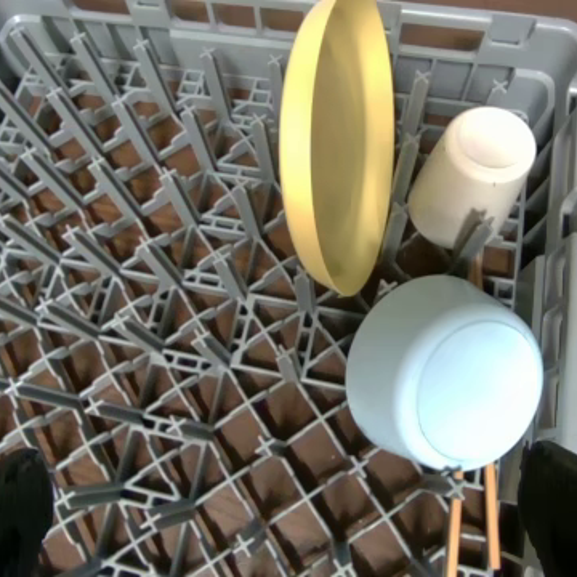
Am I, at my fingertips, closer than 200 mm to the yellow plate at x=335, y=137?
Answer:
No.
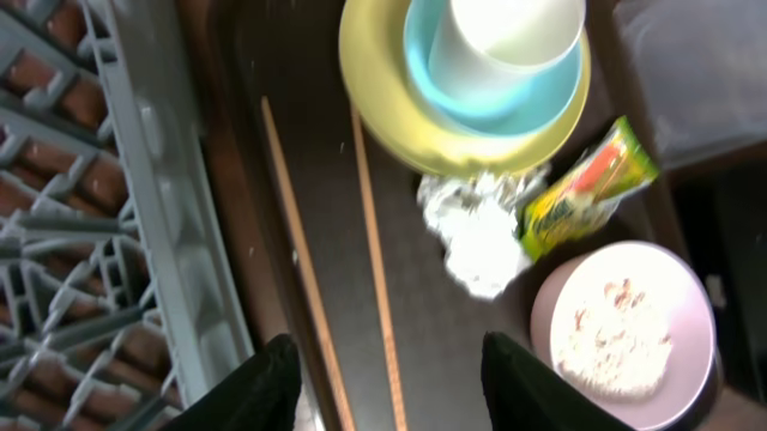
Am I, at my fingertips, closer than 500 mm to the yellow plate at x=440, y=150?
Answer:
Yes.
